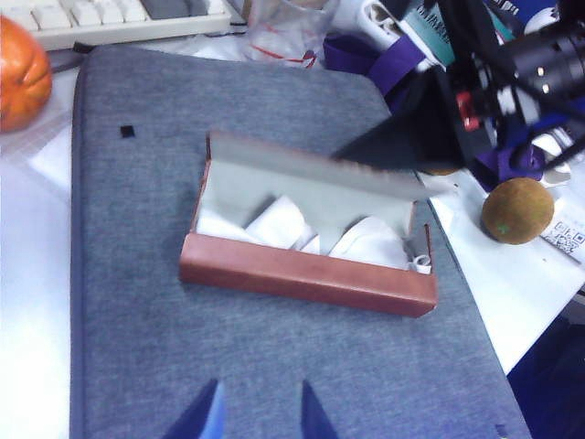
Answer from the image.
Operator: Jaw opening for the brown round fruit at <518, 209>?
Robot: 64 millimetres
